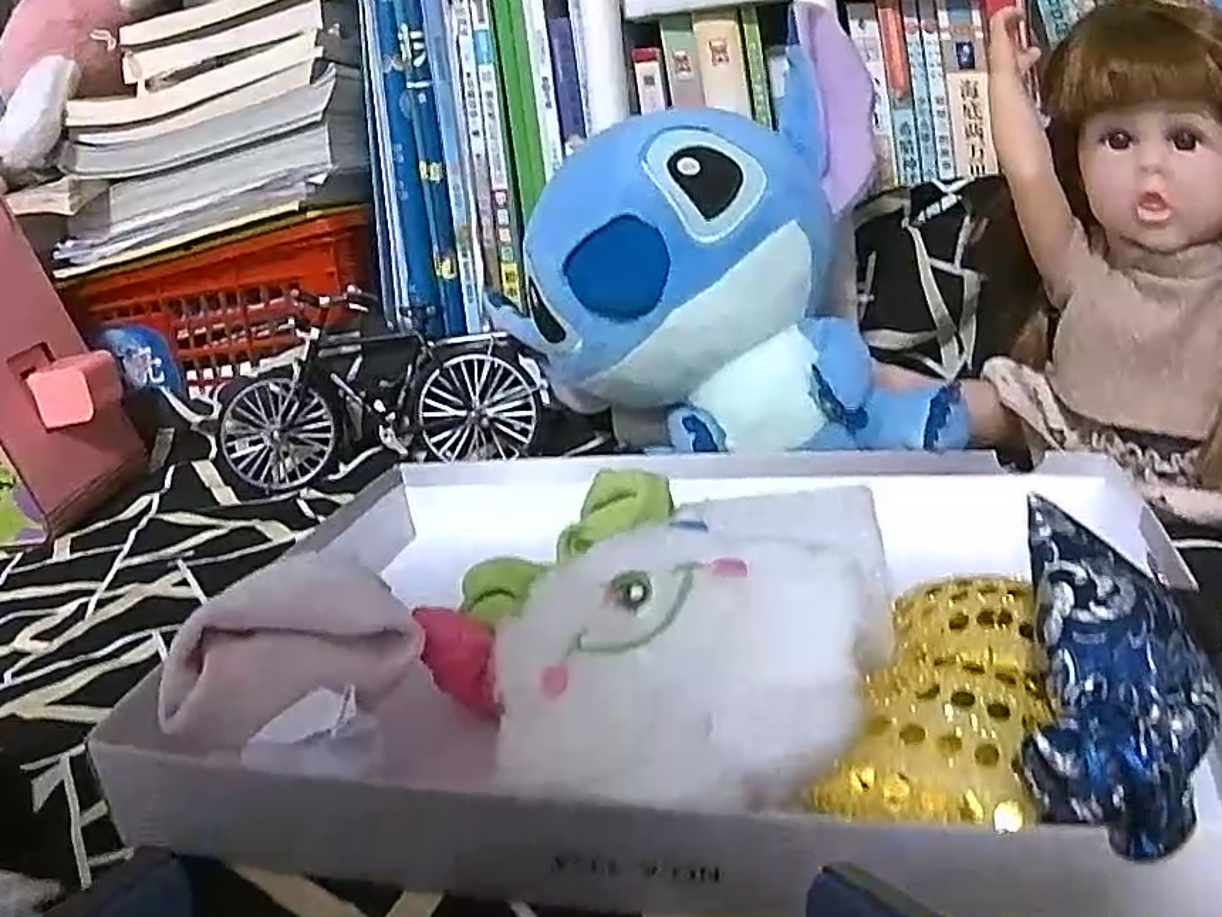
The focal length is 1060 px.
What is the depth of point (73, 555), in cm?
53.4
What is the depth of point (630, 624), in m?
0.240
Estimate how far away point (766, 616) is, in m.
0.232
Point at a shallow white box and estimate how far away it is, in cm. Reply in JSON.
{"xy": [429, 825], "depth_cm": 24.5}
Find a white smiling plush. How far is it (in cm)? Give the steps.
Pixel: (681, 664)
Edges: (496, 645), (860, 682)
Span in pixels = √((860 − 496)² + (682 − 645)²) = 366 px
Actual span ≈ 8.7 cm
Distance from the camera = focal length × actual span ÷ span in pixels = 1060 × 8.7 ÷ 366 = 25.2 cm
